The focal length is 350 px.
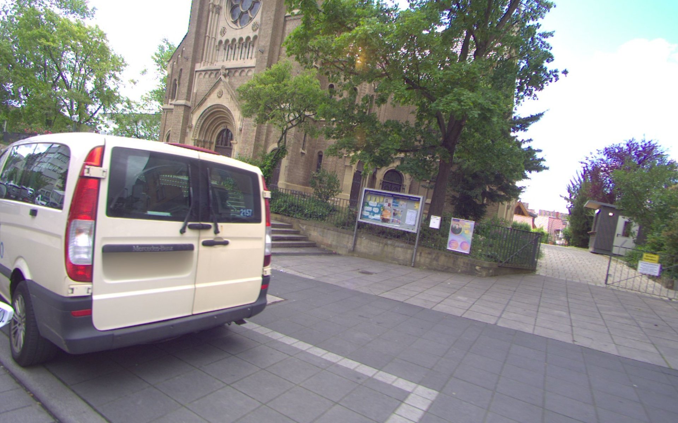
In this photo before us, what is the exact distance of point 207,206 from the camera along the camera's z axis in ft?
9.77

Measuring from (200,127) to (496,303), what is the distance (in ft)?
70.5

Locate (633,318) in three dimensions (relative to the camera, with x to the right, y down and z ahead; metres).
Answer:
(5.50, 1.77, 6.54)

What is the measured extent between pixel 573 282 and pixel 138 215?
10.7 m

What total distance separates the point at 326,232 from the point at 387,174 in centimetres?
1824

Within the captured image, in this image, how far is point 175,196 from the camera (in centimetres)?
288

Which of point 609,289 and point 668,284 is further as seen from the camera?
point 668,284

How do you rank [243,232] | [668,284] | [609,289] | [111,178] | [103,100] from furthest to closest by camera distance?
[103,100], [668,284], [609,289], [243,232], [111,178]

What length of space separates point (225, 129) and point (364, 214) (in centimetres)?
1508

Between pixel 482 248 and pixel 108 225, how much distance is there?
33.7ft

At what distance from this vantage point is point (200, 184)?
294cm

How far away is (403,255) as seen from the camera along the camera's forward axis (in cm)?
1052

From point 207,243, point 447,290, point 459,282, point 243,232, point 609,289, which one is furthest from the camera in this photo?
point 609,289

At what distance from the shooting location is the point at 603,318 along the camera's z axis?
6315 mm

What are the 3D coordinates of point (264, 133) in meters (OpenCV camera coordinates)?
(-4.28, -4.76, 19.60)

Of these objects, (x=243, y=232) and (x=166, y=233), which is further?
(x=243, y=232)

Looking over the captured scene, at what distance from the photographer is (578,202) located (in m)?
37.9

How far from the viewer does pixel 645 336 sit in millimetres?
5523

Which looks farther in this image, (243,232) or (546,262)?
(546,262)

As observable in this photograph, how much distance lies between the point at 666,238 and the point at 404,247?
26.0 ft

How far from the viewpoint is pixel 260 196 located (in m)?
3.46

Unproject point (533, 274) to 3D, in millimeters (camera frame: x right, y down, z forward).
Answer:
(5633, 1498, 10205)

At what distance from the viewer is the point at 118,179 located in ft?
8.04
